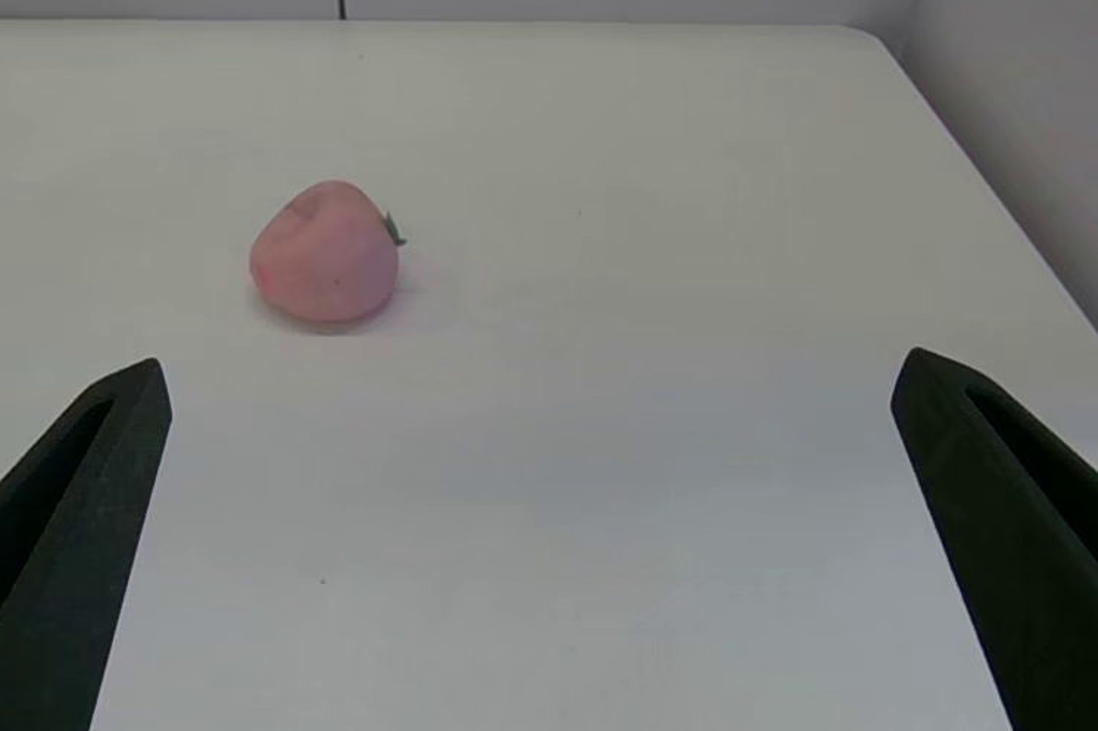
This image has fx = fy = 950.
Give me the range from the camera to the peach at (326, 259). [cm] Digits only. 40.5
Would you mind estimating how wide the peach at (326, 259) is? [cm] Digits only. 6.1
